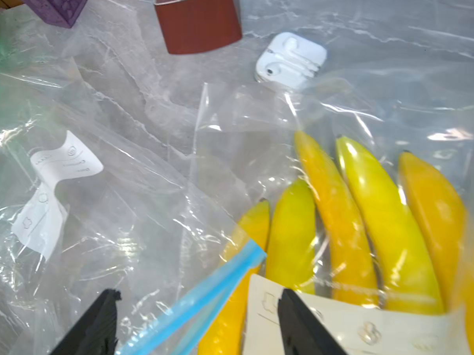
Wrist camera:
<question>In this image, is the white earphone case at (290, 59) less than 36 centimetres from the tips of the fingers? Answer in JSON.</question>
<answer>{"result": true}</answer>
